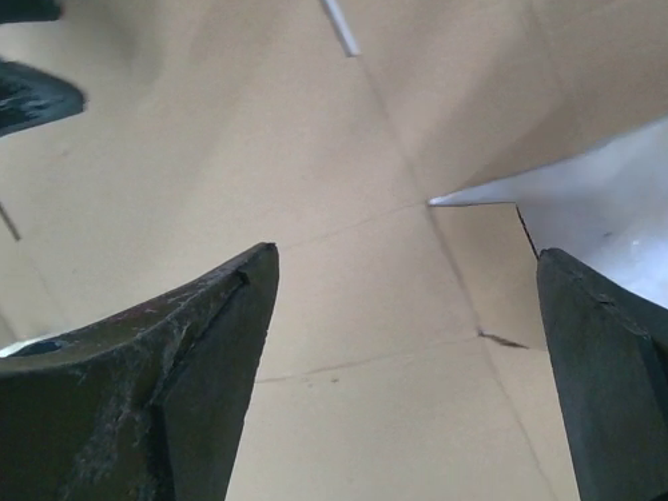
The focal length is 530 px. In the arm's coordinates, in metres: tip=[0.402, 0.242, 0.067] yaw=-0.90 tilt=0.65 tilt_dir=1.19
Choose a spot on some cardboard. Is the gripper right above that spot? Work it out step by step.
Cardboard: at (537, 11)
Where the gripper would land: (451, 203)
Offset right in the image ≈ 0.026 m
Offset up in the image ≈ 0.068 m
Image right, in the arm's axes = (cos(yaw), sin(yaw)) = (cos(-0.90), sin(-0.90)) = (0.622, -0.783)
Image up, in the arm's axes = (-sin(yaw), cos(yaw)) = (0.783, 0.622)
Move = offset right * image right + offset up * image up = 0.026 * (0.622, -0.783) + 0.068 * (0.783, 0.622) = (0.069, 0.022) m
Target = tip + move = (0.402, 0.242) + (0.069, 0.022) = (0.471, 0.264) m
Distance to move = sqrt(0.069^2 + 0.022^2) = 0.072 m
Lined up (within 0.02 m)? 0.072 >= 0.02, so no
